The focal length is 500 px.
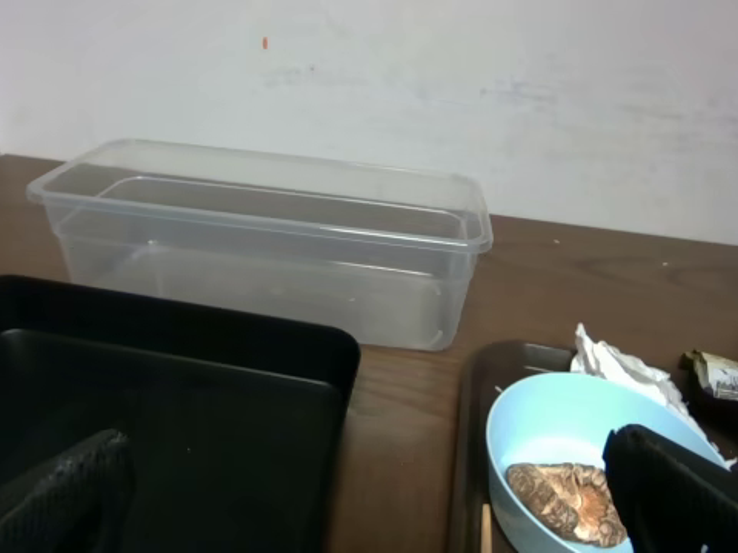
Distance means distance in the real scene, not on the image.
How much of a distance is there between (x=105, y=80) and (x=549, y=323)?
568 millimetres

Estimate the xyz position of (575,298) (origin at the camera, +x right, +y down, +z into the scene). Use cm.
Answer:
(19.3, 2.1, 46.4)

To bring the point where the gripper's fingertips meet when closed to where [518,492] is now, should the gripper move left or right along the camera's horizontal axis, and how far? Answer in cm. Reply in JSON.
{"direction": "right", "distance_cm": 7.8}

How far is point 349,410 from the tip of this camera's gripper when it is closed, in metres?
0.232

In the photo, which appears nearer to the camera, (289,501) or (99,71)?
(289,501)

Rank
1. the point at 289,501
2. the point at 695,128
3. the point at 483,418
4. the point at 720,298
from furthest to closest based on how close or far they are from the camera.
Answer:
the point at 695,128 → the point at 720,298 → the point at 483,418 → the point at 289,501

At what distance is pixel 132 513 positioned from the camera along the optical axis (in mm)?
248

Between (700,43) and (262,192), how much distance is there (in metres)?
0.466

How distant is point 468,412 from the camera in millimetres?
323

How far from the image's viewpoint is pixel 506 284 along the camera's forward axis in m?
0.473

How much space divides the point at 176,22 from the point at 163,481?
496mm

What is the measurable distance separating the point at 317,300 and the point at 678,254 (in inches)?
17.56

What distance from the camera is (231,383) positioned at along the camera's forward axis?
1.086 ft

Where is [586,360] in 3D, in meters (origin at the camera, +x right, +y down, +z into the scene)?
(0.150, 0.058, 0.342)

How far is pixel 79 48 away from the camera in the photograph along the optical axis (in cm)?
57.8

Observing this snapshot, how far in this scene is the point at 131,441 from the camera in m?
0.285

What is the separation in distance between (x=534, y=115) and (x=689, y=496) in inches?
21.44

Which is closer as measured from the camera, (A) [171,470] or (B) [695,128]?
(A) [171,470]

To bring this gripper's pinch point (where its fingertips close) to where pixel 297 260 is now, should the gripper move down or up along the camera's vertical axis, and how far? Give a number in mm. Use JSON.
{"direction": "up", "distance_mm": 45}

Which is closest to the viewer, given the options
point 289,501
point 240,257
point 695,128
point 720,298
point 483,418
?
point 289,501

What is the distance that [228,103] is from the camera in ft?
1.930

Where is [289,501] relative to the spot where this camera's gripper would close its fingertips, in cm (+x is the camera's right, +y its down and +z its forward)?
(-4.1, 8.4, 16.6)

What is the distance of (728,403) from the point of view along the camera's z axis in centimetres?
28.8

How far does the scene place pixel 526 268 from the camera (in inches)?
19.96

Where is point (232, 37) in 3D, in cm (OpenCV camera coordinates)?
(-15.1, -26.5, 55.2)

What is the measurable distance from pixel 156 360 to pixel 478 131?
0.419 metres
